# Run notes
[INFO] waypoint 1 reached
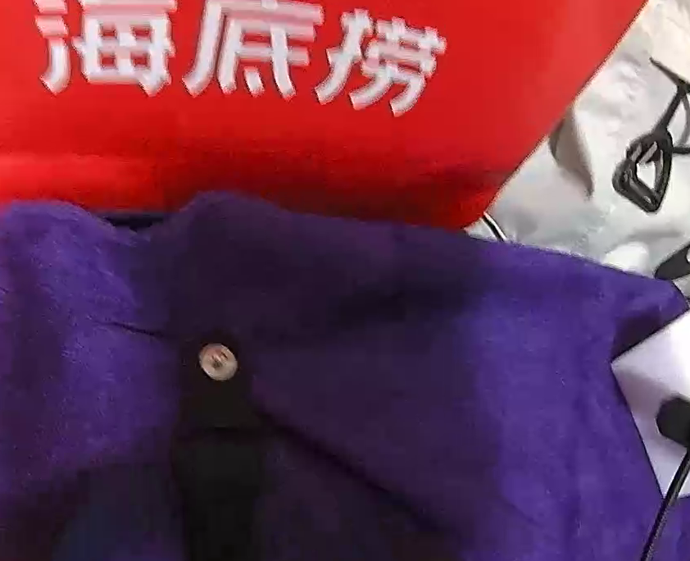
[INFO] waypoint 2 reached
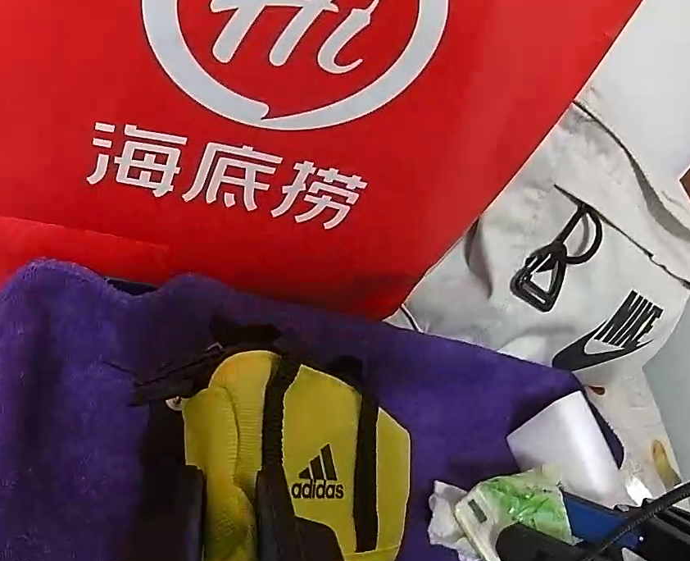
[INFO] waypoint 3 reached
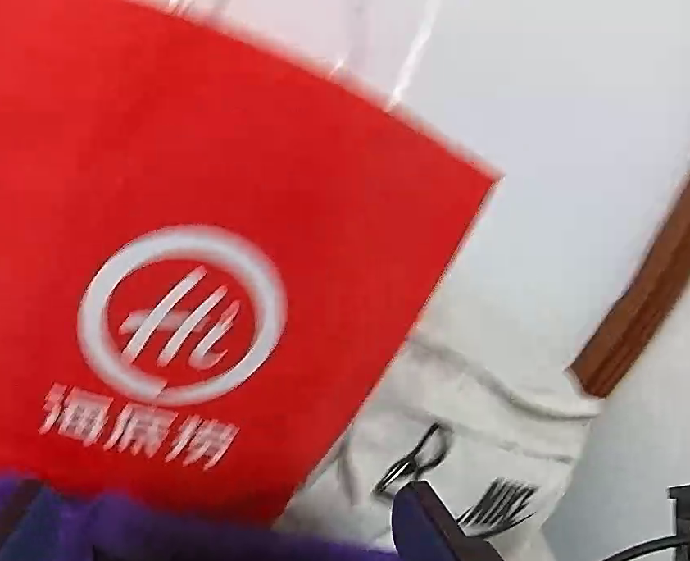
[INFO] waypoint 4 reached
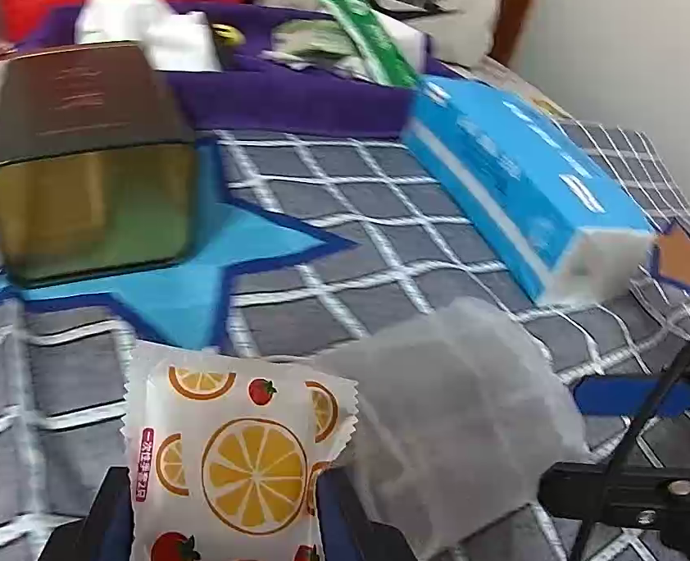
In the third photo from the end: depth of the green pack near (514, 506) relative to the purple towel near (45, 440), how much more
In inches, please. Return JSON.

{"answer_in": 2}

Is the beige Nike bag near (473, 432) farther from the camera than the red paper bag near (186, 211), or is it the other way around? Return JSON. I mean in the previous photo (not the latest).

{"answer": "beige Nike bag"}

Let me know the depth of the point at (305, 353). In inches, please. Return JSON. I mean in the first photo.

{"answer_in": 6}

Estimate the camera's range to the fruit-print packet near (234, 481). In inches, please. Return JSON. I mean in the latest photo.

{"answer_in": 4}

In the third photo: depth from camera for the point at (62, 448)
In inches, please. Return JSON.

{"answer_in": 8}

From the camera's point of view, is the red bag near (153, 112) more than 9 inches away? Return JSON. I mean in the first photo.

{"answer": false}

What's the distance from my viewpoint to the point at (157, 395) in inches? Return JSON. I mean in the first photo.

{"answer_in": 5}

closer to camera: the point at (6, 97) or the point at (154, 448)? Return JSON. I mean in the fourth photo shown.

{"answer": "point at (154, 448)"}

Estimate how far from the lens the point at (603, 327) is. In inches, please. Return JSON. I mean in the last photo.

{"answer_in": 10}

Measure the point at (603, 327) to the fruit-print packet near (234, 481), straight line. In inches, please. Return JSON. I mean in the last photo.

{"answer_in": 9}

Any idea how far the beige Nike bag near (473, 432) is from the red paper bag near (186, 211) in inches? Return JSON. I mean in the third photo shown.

{"answer_in": 10}

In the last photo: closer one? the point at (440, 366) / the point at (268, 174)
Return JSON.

{"answer": "point at (440, 366)"}

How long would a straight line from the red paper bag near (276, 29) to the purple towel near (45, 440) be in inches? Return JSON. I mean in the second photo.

{"answer_in": 6}

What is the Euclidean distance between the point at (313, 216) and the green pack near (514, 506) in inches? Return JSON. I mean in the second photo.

{"answer_in": 6}

